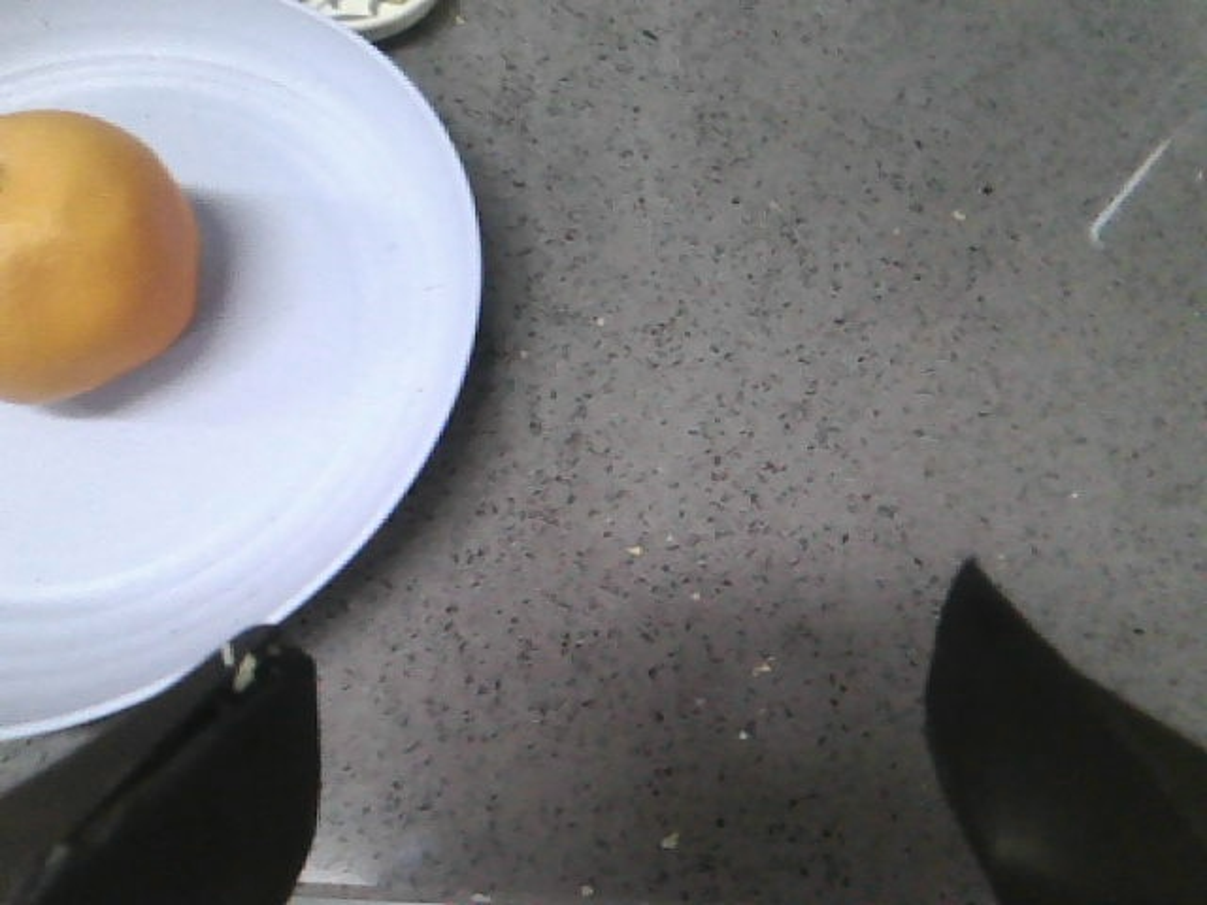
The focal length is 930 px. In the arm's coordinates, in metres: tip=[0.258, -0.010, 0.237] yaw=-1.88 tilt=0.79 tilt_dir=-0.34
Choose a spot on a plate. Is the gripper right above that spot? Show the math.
Plate: pixel (181, 500)
Spot straight below the gripper: (607, 772)
Offset right in the image ≈ -0.114 m
Offset up in the image ≈ 0.071 m
Image right, in the arm's axes = (cos(yaw), sin(yaw)) = (cos(-1.88), sin(-1.88)) = (-0.304, -0.953)
Image up, in the arm's axes = (-sin(yaw), cos(yaw)) = (0.953, -0.304)
Move = offset right × image right + offset up × image up = -0.114 × (-0.304, -0.953) + 0.071 × (0.953, -0.304) = (0.102, 0.087) m
Goal = tip + move = (0.258, -0.010) + (0.102, 0.087) = (0.360, 0.077) m
Length of the move = √(0.102² + 0.087²) = 0.134 m
Lined up (within 0.02 m)? 0.134 ≥ 0.02, so no
